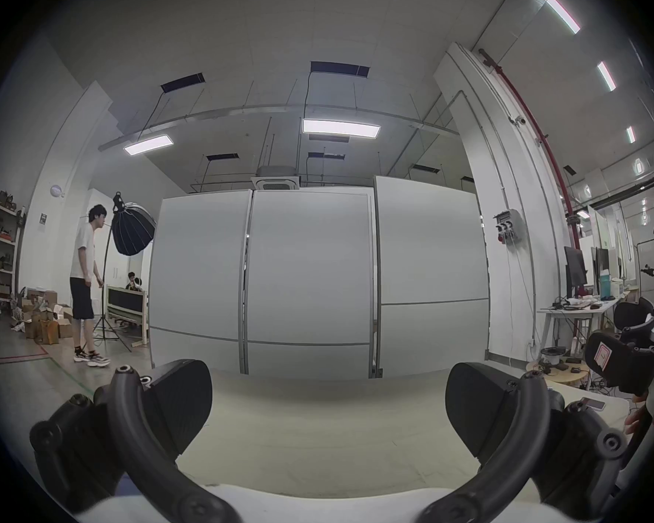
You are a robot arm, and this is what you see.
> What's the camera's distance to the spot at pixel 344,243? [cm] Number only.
162.3
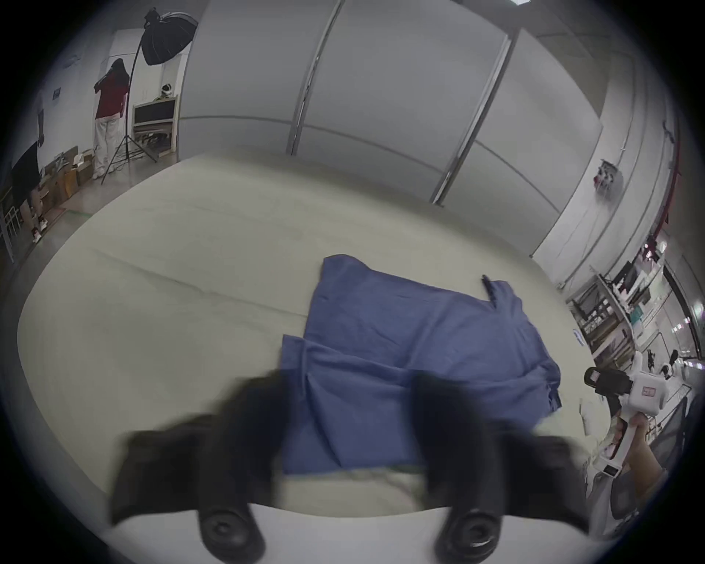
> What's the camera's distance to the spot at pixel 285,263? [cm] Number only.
33.7
